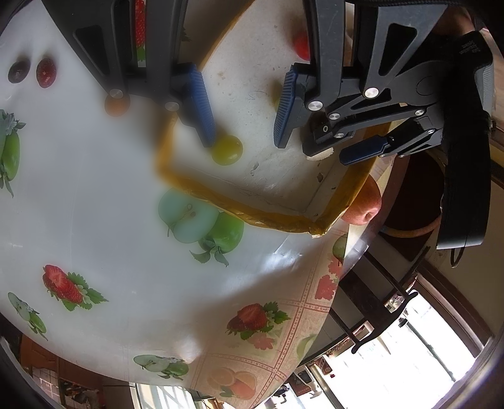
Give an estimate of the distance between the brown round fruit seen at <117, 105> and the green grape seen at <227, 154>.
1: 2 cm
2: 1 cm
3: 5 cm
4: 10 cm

4: 10 cm

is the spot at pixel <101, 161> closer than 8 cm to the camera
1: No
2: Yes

1: No

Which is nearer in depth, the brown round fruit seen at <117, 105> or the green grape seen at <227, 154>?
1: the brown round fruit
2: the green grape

1: the brown round fruit

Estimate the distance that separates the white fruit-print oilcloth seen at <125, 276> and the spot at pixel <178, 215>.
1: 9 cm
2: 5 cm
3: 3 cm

1: 9 cm

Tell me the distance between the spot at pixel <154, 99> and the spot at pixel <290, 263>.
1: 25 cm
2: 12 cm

1: 25 cm

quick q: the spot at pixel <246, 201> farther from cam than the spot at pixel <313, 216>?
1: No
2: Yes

1: No

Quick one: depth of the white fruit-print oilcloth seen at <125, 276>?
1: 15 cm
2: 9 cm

1: 15 cm

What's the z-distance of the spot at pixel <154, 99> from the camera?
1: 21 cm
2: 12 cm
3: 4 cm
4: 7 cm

4: 7 cm

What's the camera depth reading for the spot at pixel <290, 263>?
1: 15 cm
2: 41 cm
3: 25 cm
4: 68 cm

3: 25 cm

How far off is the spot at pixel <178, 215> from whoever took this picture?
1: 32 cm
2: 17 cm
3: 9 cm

2: 17 cm

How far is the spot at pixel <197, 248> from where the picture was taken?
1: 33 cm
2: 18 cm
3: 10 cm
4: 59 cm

2: 18 cm

